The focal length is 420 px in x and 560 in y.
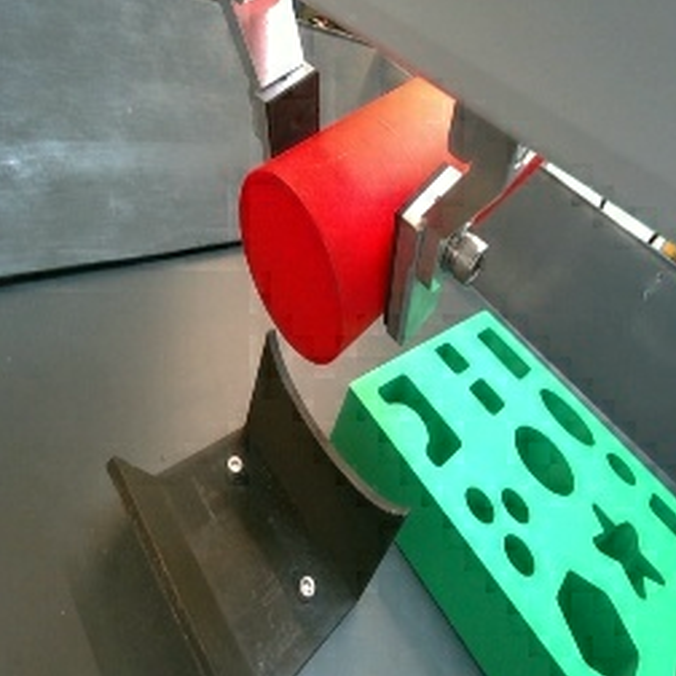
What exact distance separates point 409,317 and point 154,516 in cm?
17.1

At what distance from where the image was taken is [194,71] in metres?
0.430

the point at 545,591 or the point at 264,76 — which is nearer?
the point at 264,76

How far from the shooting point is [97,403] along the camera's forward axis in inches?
10.96

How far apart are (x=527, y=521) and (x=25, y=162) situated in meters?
0.426

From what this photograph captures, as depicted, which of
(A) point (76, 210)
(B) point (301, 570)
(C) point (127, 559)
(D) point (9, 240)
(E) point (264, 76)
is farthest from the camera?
(A) point (76, 210)

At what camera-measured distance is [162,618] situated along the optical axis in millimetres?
218

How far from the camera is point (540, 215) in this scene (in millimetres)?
561

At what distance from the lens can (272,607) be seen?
23.6cm

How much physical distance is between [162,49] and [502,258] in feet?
1.526

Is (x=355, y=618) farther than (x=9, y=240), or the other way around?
(x=9, y=240)

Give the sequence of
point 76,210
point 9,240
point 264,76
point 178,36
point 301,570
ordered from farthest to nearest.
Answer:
point 178,36 → point 76,210 → point 9,240 → point 301,570 → point 264,76

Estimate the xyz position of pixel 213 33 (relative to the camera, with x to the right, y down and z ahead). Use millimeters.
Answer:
(-137, -251, 450)

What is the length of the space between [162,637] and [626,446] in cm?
52.0

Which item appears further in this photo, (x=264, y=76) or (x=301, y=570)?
(x=301, y=570)

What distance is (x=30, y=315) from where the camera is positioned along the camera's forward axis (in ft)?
0.989

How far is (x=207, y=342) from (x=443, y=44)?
312 millimetres

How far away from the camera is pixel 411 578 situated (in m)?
0.289

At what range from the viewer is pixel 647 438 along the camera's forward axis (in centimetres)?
50.2

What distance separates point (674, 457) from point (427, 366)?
349mm

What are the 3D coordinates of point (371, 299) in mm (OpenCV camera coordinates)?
(10, -8, 122)

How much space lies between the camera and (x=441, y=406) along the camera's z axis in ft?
1.087

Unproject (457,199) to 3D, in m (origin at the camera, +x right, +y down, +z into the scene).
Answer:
(0.029, -0.026, 0.104)
